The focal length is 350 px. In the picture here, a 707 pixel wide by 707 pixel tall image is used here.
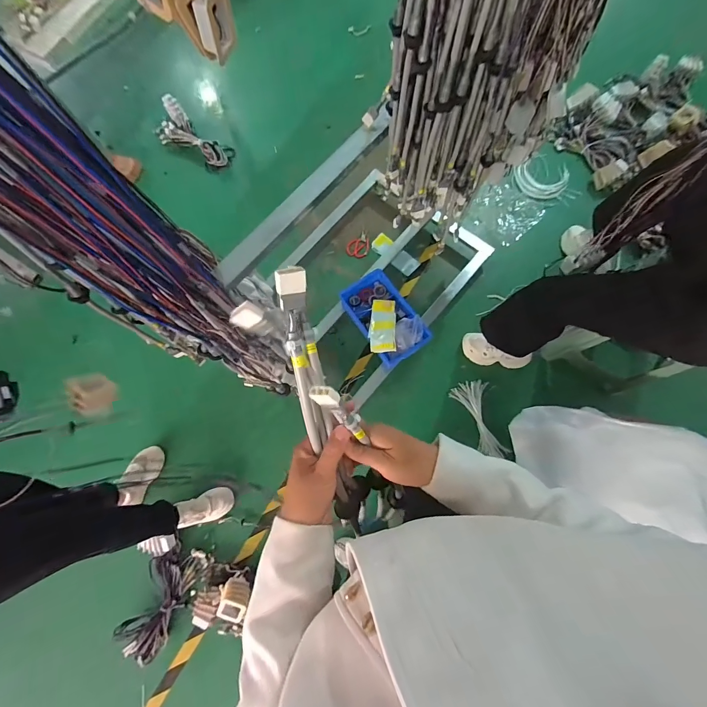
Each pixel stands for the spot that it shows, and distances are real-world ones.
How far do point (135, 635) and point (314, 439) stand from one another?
138.8 cm

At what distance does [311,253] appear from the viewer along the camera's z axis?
1508mm

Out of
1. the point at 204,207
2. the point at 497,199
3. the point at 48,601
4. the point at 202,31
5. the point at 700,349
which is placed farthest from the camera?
the point at 204,207

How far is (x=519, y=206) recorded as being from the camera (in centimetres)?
162.2

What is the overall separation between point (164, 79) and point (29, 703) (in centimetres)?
269.2

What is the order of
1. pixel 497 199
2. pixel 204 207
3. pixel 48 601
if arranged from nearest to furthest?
pixel 48 601
pixel 497 199
pixel 204 207

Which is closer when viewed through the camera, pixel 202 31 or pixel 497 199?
pixel 202 31

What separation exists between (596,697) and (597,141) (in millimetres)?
2152

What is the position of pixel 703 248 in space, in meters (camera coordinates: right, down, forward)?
(0.918, -0.275, 0.907)

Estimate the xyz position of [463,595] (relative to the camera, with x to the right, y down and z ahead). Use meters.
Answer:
(0.071, 0.155, 0.222)

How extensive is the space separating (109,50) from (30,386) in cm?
172.1

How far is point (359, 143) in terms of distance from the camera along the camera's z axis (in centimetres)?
77.2

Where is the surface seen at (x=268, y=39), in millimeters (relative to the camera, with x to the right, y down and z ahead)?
(-483, -1790, 1972)

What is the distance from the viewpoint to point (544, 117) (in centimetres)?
86.7

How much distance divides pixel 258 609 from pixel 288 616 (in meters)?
0.029

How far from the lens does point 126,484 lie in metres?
1.265

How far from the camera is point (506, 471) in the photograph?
36.3 centimetres

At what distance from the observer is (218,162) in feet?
5.587

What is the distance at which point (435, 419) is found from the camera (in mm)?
1318

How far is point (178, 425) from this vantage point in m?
1.647

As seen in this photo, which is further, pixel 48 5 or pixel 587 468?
pixel 48 5

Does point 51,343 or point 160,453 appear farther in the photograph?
point 51,343

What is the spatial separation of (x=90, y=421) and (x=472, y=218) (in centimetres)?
163.5
